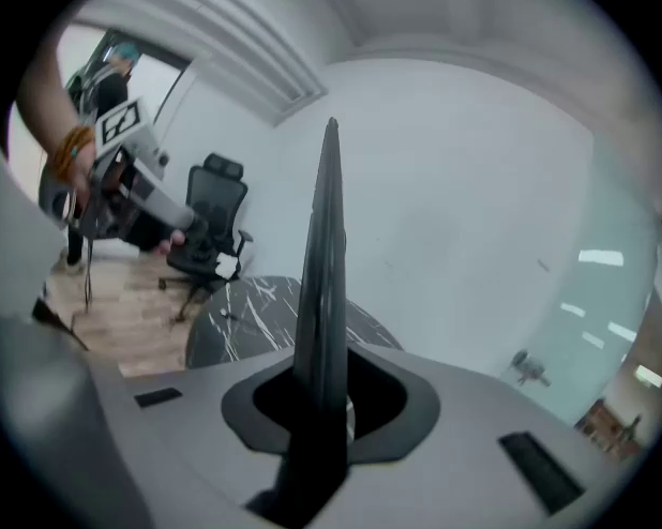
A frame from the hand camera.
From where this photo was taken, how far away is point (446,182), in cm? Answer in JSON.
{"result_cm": 64.1}
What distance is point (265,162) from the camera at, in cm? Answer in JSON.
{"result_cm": 135.1}
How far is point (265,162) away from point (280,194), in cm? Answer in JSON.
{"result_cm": 50.3}
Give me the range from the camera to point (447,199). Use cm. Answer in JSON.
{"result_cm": 64.4}
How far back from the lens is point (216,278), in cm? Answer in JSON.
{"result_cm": 101.0}
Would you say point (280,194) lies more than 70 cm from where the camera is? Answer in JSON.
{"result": true}
